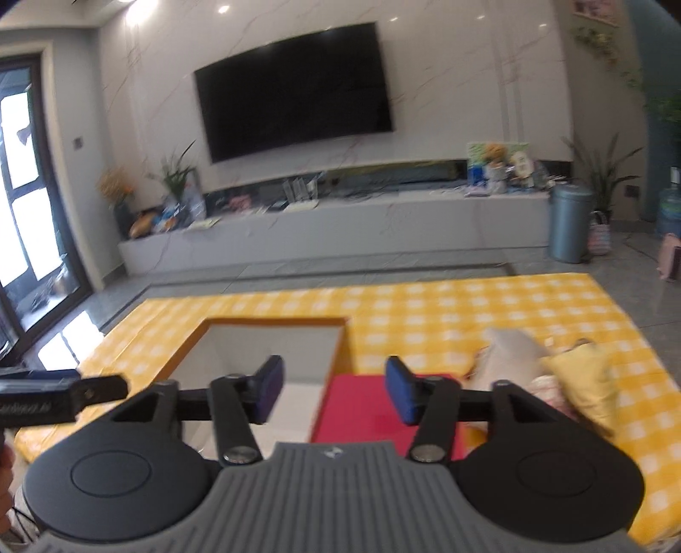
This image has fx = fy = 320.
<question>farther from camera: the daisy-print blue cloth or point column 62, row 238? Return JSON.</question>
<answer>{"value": null}</answer>
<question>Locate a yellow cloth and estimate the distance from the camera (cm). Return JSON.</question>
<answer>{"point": [583, 383], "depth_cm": 25}</answer>
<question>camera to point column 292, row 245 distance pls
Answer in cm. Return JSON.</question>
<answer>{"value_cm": 197}</answer>
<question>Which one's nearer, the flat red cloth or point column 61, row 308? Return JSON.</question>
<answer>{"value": "flat red cloth"}</answer>
